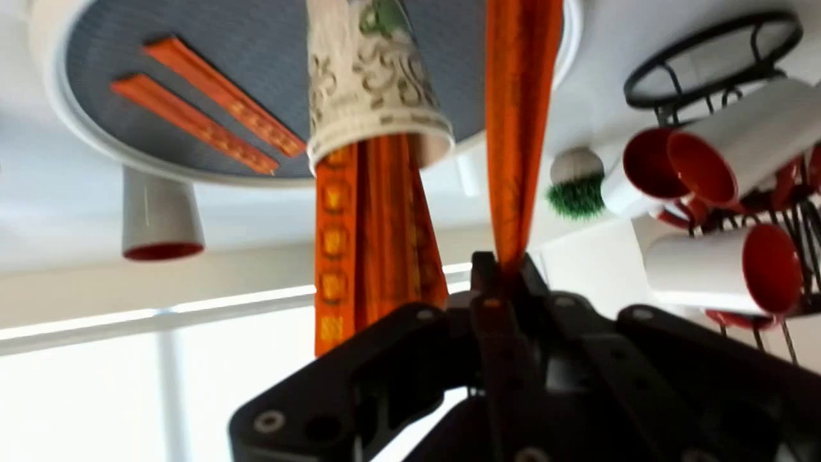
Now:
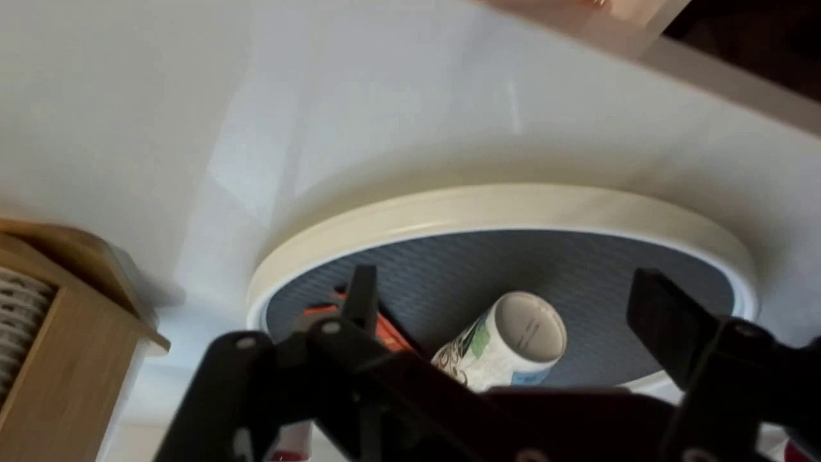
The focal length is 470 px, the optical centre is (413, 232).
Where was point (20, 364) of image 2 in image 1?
out of view
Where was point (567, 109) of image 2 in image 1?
out of view
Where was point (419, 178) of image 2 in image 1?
out of view
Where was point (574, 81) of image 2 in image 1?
out of view
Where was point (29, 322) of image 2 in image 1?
out of view
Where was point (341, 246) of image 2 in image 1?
out of view
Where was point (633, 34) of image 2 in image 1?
out of view
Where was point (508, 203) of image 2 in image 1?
out of view
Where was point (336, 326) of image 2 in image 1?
on the gripper
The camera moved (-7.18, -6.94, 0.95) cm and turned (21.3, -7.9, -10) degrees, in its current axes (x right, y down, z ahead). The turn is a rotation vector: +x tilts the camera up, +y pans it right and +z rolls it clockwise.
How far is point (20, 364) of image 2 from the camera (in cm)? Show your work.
Match in image 1: out of view, so can't triangulate
Estimated depth ≈ 32.8 cm
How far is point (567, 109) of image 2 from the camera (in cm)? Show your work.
Match in image 1: out of view, so can't triangulate
Estimated depth ≈ 24.3 cm
